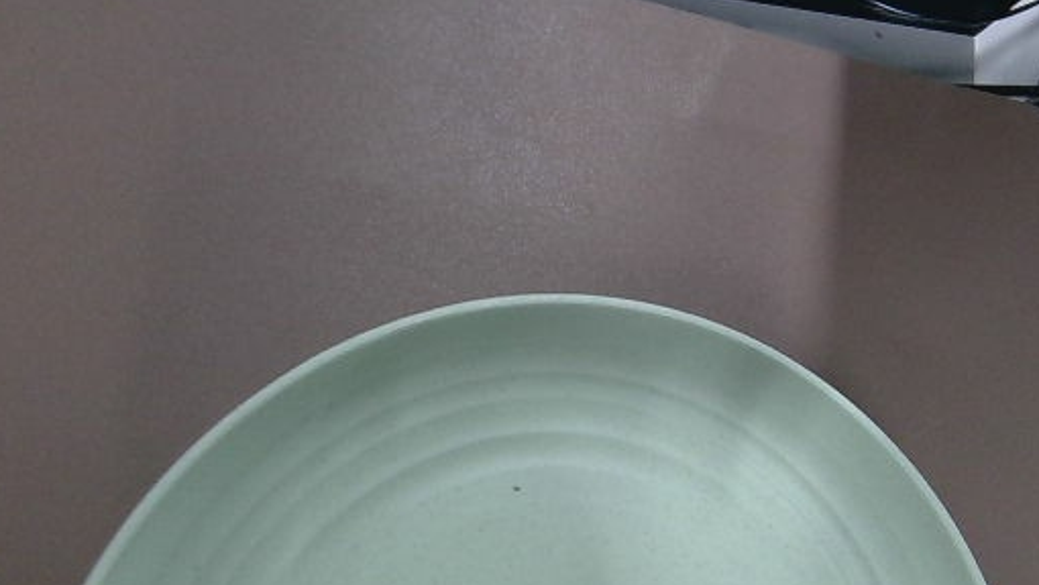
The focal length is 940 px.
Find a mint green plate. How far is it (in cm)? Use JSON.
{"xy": [604, 494], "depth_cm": 24.7}
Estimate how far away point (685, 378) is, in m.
0.246
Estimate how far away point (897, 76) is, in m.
0.299
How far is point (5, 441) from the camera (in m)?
0.220
